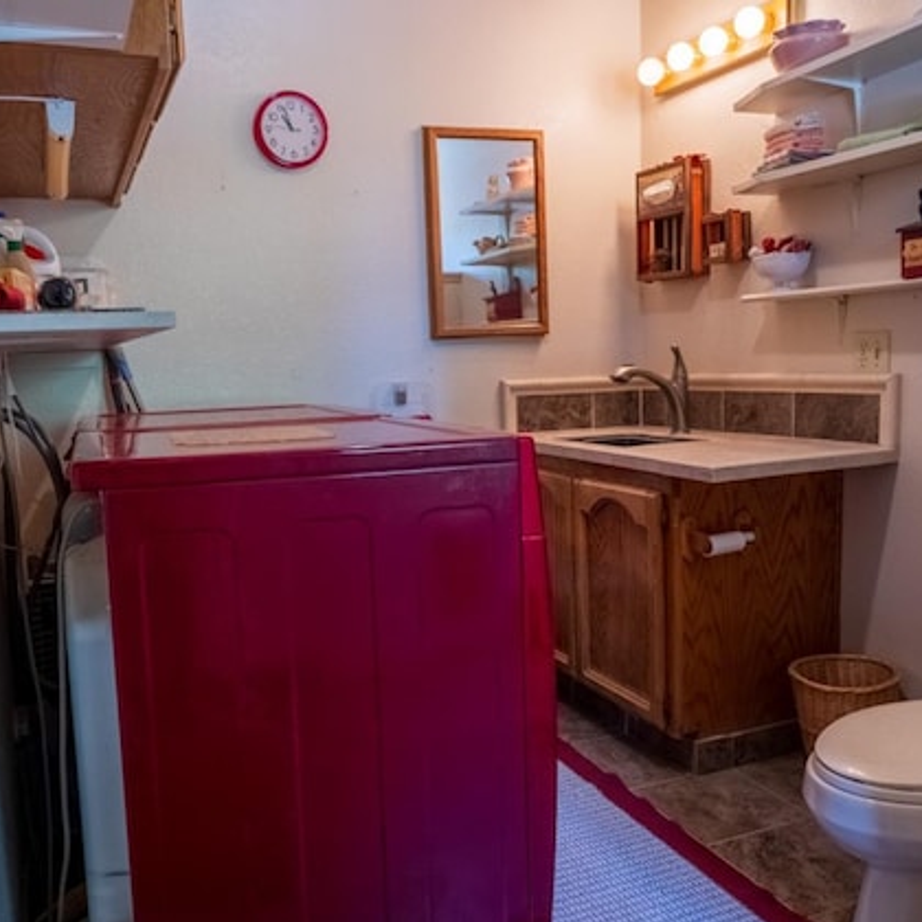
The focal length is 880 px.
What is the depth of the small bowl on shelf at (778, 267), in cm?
252.0
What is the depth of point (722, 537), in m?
2.25
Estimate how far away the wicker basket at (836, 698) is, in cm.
228.7
